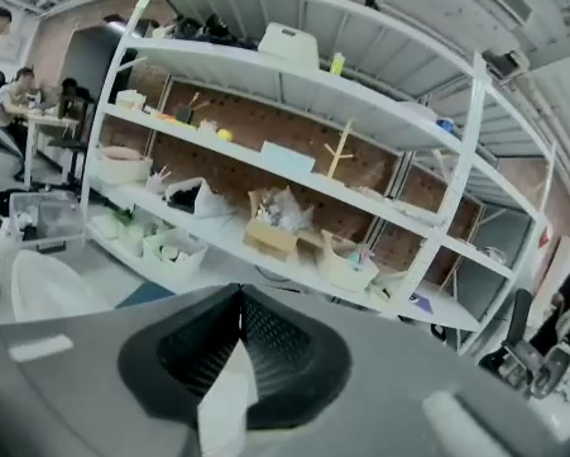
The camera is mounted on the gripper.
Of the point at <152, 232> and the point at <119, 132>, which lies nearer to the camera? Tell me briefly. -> The closer one is the point at <152, 232>.
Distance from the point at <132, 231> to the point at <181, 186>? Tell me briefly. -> I'd say 47.2 cm.
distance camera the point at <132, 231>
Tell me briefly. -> About 96.1 cm from the camera.
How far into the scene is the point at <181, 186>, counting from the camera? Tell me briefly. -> About 90.8 cm.
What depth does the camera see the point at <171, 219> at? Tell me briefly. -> I'd say 84.0 cm.
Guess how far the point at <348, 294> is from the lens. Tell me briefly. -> Roughly 91.9 cm from the viewpoint.
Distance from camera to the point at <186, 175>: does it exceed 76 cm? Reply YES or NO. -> YES
